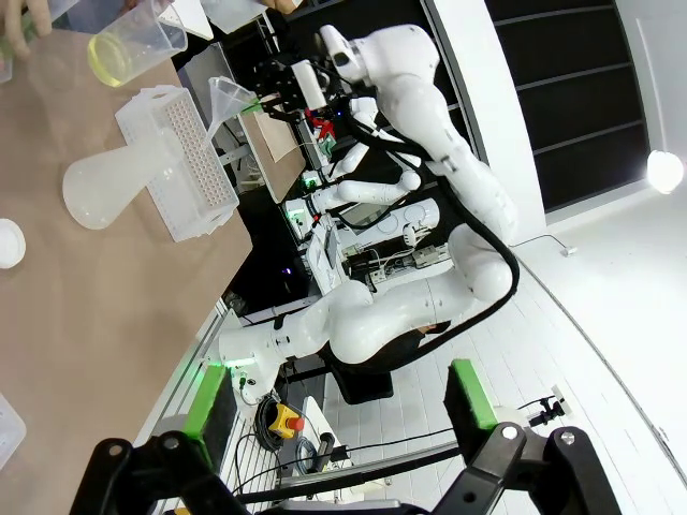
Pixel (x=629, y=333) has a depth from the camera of 259.8 centimeters.
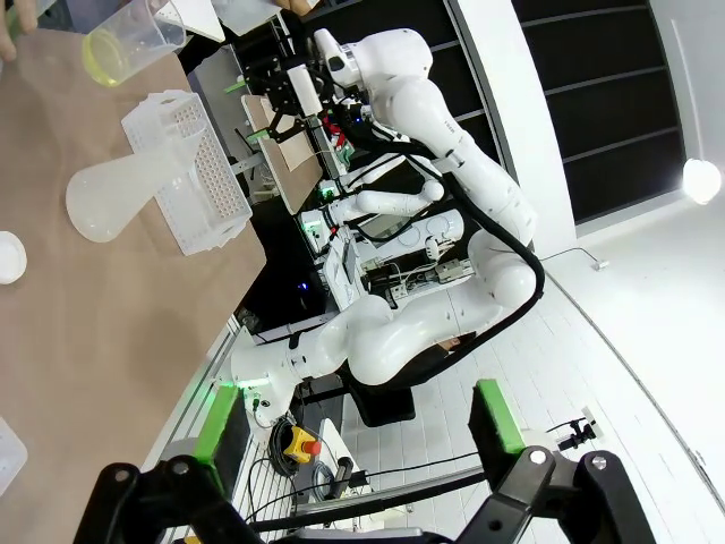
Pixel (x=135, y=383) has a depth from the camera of 45.0 centimeters.
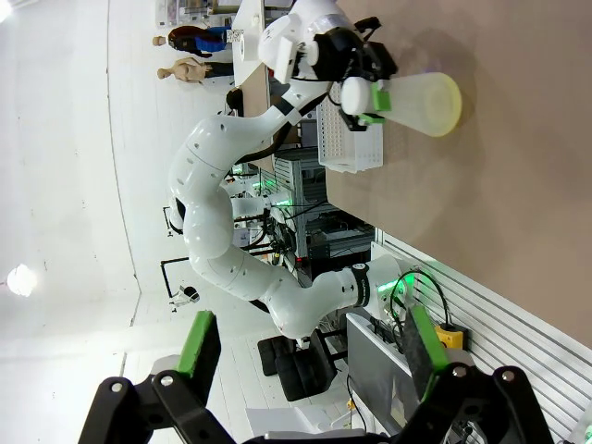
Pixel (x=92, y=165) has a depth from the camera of 336.1 centimeters.
